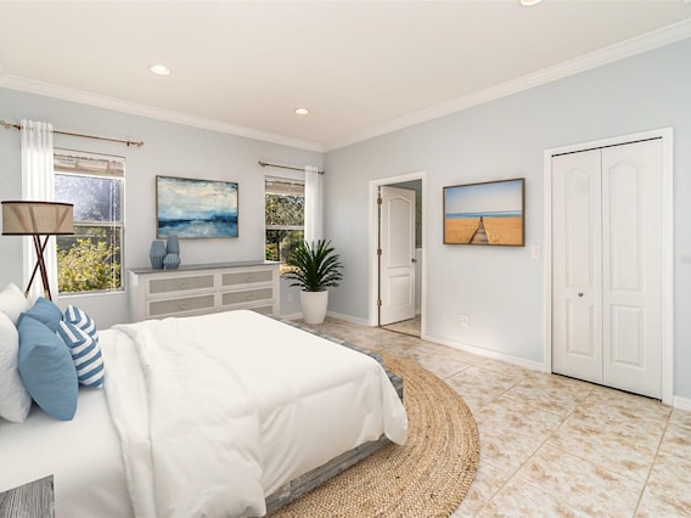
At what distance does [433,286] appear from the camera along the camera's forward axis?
13.8 ft

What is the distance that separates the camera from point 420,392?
288cm

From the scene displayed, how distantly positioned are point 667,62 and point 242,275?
4.27m

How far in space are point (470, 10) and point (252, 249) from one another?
3.61 m

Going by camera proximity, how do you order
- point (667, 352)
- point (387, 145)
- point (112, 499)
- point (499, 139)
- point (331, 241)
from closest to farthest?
point (112, 499) → point (667, 352) → point (499, 139) → point (387, 145) → point (331, 241)

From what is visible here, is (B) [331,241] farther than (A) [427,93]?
Yes

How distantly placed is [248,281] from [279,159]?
6.24 ft

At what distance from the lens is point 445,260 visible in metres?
4.10

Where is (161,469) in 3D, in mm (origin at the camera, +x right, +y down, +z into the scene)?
(-617, 705, 1172)

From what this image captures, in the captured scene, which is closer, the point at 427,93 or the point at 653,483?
the point at 653,483

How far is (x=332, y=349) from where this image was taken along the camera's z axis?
2.09 metres

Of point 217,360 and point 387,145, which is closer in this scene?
point 217,360

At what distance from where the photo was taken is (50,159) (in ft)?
10.9

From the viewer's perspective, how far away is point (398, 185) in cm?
549

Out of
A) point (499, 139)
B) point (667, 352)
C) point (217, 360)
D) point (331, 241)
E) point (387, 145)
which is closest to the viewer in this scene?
point (217, 360)

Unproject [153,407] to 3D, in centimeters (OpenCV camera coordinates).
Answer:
(-73, 57, 134)

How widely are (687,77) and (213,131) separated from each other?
14.8 feet

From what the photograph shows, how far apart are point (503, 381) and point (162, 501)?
280 cm

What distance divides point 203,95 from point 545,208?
3497 mm

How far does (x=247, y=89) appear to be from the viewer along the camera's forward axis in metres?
3.47

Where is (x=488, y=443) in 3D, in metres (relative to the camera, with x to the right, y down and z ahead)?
(0.86, 1.12, 2.20)

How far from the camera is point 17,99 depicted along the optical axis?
10.5 feet

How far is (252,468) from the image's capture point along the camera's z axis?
1.34 meters
